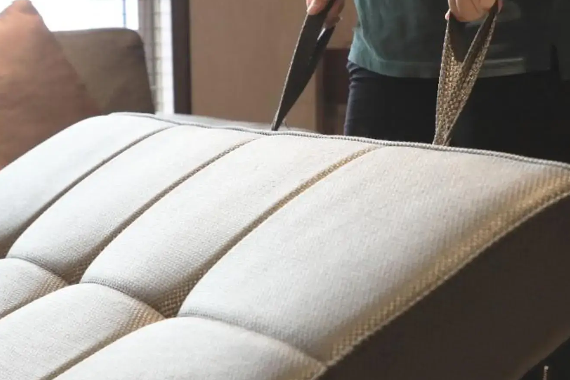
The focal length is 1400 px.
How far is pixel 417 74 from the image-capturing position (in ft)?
5.76

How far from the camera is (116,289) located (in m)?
1.31

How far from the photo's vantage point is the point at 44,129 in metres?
2.75

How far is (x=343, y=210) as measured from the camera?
3.84 feet

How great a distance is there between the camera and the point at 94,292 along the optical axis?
1.32 meters

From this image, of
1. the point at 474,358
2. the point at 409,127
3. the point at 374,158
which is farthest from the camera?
the point at 409,127

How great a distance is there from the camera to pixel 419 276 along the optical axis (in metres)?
1.04

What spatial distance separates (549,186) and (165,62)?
2.33 meters

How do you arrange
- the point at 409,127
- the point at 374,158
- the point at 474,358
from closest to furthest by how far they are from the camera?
the point at 474,358, the point at 374,158, the point at 409,127

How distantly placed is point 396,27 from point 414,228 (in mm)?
734

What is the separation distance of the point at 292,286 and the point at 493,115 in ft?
2.20

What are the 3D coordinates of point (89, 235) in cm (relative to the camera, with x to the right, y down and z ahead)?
(-20, 5, 146)

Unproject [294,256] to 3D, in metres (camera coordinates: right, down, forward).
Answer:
(0.01, 0.05, 1.13)

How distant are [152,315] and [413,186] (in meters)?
0.26

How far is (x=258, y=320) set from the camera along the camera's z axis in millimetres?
1080

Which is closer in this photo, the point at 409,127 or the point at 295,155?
the point at 295,155

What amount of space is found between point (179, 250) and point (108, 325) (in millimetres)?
96

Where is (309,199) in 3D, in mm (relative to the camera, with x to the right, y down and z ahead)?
(22, 8, 1228)

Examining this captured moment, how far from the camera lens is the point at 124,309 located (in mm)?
1250

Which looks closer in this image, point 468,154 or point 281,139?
point 468,154

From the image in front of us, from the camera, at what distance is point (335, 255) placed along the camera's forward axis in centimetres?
110

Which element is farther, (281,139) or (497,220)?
(281,139)

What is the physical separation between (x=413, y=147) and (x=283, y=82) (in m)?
2.18
